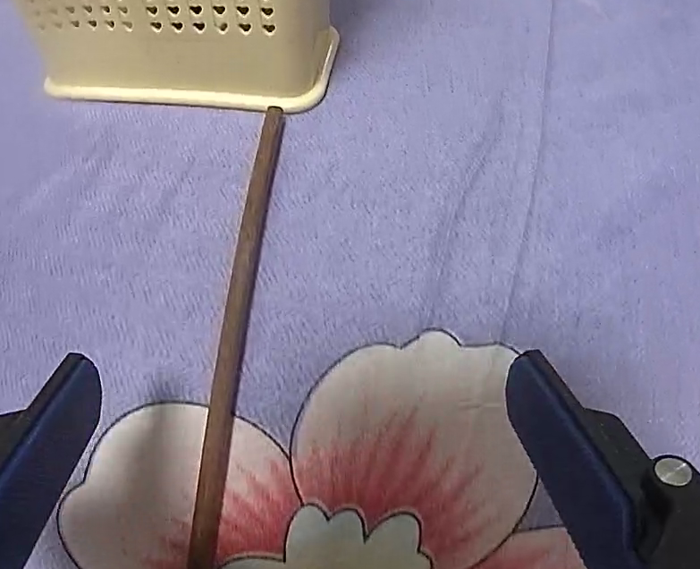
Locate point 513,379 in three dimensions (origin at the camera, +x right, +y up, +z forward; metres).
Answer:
(0.037, -0.022, 0.118)

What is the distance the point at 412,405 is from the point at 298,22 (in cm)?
13.1

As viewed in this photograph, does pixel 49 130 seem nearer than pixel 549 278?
No

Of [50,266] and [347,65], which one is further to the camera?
[347,65]

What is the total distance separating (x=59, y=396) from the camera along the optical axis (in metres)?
0.095

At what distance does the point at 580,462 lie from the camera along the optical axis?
8.7cm

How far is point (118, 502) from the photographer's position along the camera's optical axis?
0.129m

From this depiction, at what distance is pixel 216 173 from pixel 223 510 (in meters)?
0.115

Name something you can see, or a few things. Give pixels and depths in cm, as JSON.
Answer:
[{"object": "brown wooden chopstick", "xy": [234, 345], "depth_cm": 15.3}]

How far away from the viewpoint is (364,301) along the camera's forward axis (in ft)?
0.531

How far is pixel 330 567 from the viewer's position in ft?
0.404

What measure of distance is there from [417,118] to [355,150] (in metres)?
0.030

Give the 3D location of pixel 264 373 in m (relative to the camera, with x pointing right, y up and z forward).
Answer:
(-0.023, -0.025, 0.150)

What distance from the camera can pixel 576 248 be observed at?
17.2cm

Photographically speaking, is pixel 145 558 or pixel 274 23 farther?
pixel 274 23

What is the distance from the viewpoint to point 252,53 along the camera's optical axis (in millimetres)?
185

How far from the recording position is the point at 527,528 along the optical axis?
5.01 inches

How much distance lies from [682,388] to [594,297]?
0.042 m
